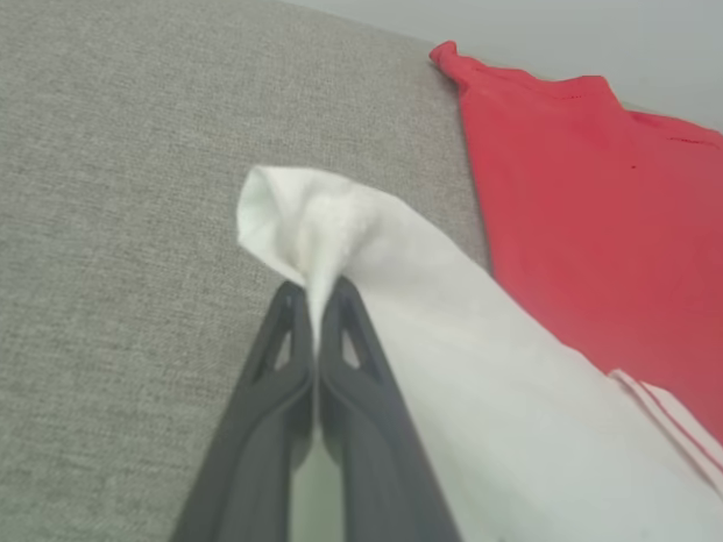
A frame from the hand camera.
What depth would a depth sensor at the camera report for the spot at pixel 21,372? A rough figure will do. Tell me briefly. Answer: 5 in.
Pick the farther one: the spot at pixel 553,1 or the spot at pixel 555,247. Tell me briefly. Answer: Looks like the spot at pixel 553,1.
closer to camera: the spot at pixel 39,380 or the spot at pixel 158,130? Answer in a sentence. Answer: The spot at pixel 39,380 is the nearer one.
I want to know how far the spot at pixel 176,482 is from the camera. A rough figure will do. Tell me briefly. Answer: Maybe 5 in.
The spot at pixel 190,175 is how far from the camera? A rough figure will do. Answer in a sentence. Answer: The spot at pixel 190,175 sits about 7 in away.
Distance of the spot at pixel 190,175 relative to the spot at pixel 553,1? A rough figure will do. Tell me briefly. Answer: Just about 18 in.
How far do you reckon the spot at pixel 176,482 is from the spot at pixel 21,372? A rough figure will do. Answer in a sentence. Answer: They're about 2 in apart.
